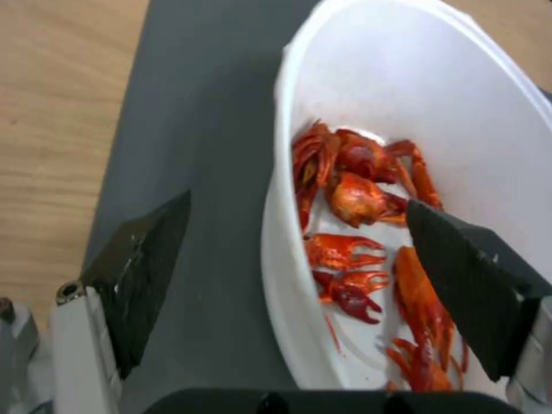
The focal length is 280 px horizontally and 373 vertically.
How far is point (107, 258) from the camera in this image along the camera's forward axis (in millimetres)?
82

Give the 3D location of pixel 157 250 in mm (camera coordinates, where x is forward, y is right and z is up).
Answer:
(95, -40, -11)

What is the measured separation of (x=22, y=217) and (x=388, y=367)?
249 mm

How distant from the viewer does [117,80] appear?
21.1cm

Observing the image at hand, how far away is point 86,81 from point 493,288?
0.251 meters

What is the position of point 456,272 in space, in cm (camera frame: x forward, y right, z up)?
(9.3, 6.1, -1.6)

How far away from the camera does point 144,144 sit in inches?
7.97

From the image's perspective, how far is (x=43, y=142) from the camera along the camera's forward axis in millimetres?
181

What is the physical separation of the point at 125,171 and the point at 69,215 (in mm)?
38

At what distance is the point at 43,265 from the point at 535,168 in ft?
1.071

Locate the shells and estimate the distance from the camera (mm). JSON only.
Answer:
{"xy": [357, 195], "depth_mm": 194}

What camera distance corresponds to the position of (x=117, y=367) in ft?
0.250

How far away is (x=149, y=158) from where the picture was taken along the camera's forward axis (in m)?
0.200

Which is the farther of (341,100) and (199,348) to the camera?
(341,100)

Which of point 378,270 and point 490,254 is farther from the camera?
point 378,270

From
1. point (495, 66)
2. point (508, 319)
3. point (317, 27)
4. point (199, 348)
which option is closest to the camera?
point (508, 319)

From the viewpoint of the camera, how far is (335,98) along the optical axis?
0.690 ft

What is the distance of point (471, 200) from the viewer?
0.224 metres
